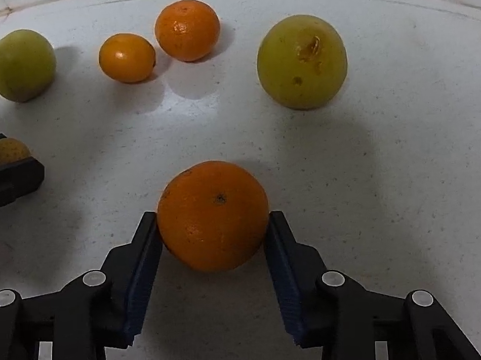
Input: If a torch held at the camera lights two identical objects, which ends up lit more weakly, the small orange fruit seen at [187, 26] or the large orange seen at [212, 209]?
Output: the small orange fruit
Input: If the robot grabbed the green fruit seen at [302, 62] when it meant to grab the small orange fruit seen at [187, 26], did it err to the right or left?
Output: right
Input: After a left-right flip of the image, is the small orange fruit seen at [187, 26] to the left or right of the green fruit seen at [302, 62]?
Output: right
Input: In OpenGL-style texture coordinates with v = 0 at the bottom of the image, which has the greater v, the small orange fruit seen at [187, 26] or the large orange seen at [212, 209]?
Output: the small orange fruit
